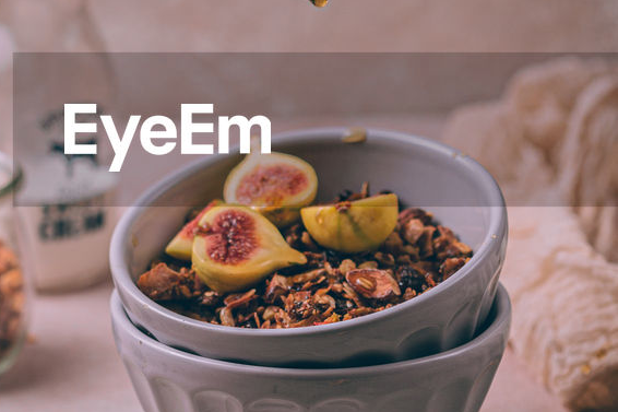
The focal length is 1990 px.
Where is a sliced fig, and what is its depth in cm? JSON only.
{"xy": [238, 248], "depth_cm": 70.8}
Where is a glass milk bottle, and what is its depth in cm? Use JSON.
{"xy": [42, 97], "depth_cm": 95.5}
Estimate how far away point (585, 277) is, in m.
0.822
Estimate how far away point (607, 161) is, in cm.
94.9
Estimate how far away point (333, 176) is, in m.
0.777
